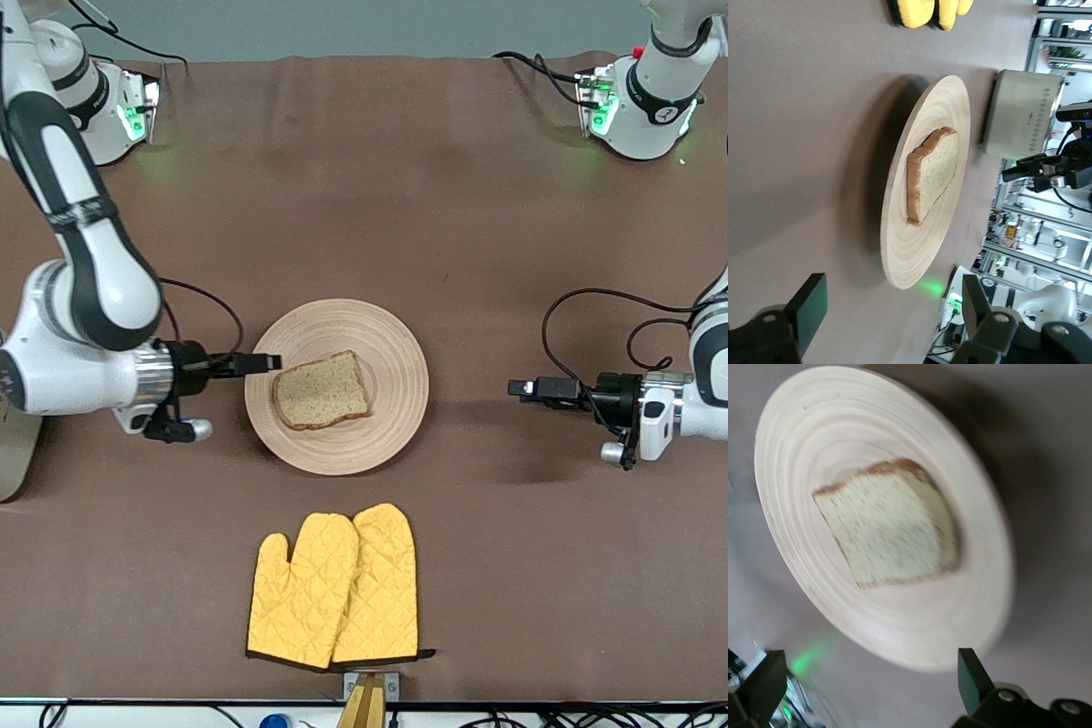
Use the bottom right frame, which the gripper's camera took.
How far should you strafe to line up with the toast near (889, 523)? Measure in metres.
I'd say 0.011 metres to the right.

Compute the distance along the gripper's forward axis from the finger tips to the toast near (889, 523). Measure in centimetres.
It's 10.6 centimetres.

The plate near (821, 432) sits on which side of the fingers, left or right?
I'd say left.

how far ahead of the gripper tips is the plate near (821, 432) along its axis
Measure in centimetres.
12.0 centimetres along the approach axis.

